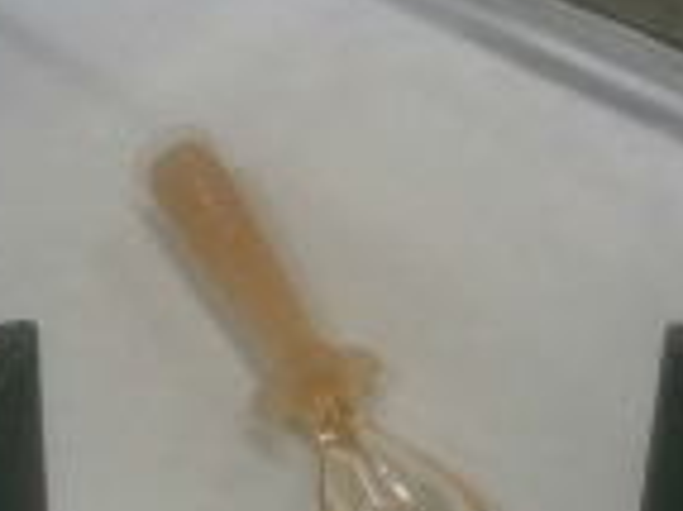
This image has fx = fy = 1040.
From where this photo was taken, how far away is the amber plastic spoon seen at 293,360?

Roughly 21.9 cm.

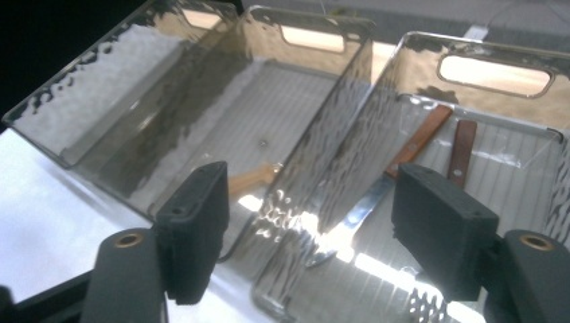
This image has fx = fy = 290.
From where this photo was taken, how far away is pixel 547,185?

Roughly 24.2 cm.

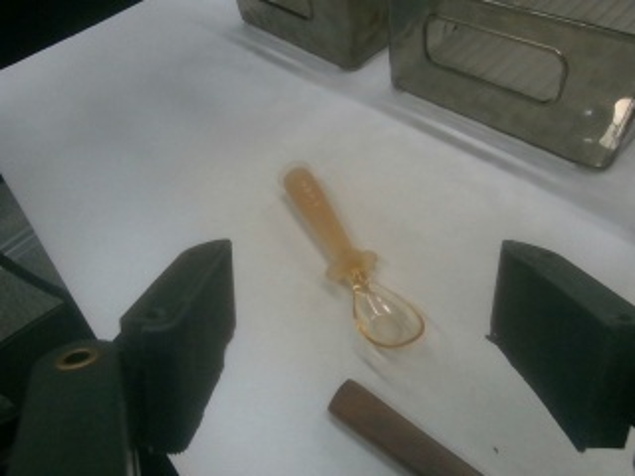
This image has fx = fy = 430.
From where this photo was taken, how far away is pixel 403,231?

Roughly 23.1 cm.

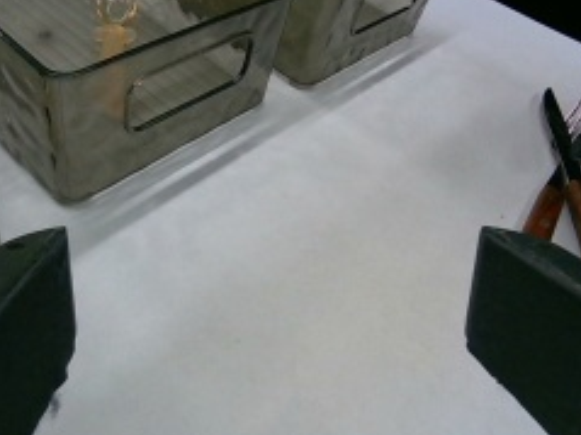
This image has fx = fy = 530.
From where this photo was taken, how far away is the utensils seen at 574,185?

Roughly 33.7 cm.

